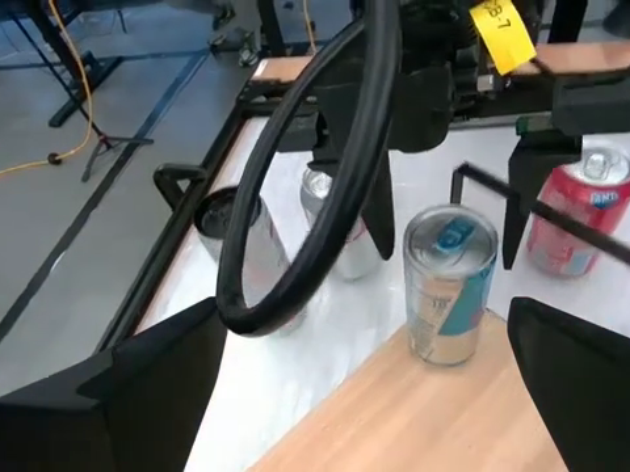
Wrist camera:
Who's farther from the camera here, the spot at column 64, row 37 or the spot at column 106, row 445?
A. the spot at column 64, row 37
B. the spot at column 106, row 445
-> A.
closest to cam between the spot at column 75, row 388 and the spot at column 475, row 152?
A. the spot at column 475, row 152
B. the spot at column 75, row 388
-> B.
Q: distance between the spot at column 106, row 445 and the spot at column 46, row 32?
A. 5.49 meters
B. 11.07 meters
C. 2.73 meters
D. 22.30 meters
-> C.
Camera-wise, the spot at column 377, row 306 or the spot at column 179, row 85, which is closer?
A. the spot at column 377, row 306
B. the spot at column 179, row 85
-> A.
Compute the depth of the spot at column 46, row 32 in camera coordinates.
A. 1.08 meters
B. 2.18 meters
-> B.
